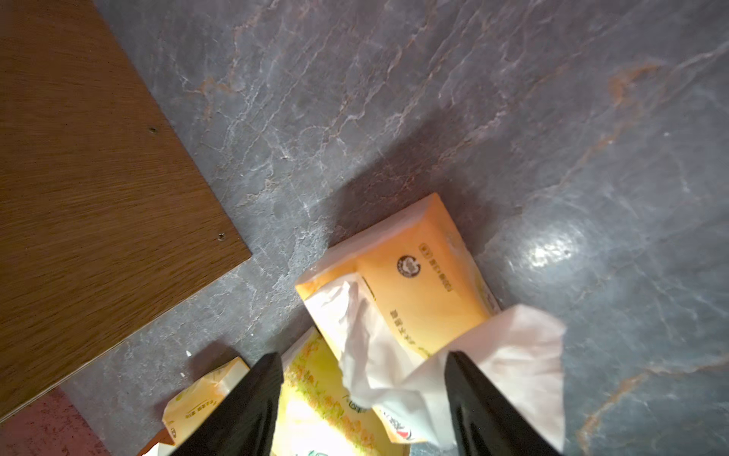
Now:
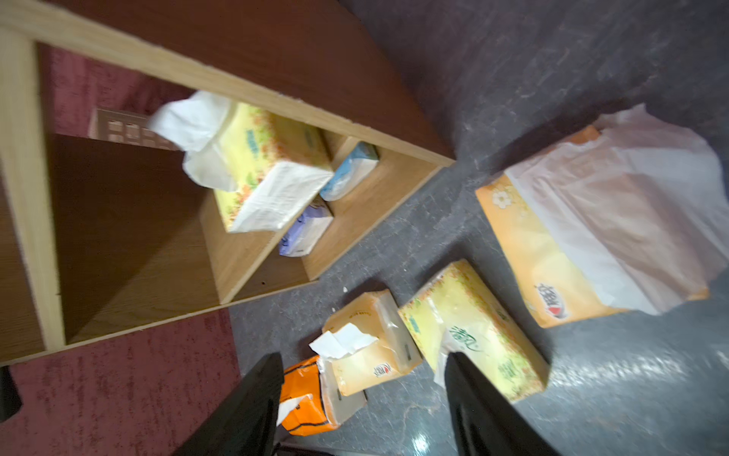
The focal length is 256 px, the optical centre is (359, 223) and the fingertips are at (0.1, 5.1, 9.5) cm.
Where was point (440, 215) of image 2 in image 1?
[277, 273]
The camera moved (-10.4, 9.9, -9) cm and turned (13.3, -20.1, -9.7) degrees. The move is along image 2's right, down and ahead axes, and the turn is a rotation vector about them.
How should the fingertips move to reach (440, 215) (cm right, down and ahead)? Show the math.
In image 1: (277, 273)
Lens distortion: small
With the camera's turn undone = (277, 273) rotated by (-13.3, 20.1, 9.7) degrees = (355, 327)
Shift in y = 327 - 215 = 112 px
Pixels from centre = 327 - 223 = 104 px
Depth = (focal length · move down - pixels from centre · move ahead) / shift = (256 · 9.9 - 104 · (-9)) / 112 = (2534.4 - (-936)) / 112 = 3470.4 / 112 = 31.0 cm
Right of the camera = (x - centre x) · depth / focal length = (440 - 359) · 31.0 / 256 = 9.8 cm
Down from the camera = (y - centre y) · depth / focal length = (215 - 223) · 31.0 / 256 = -1.0 cm
Offset = (right, down, depth) - fingertips = (9.8, -1.0, 31.0) - (0.1, 5.1, 9.5) = (9.7, -6.1, 21.5) cm
Would the fingertips close on that exact spot? no
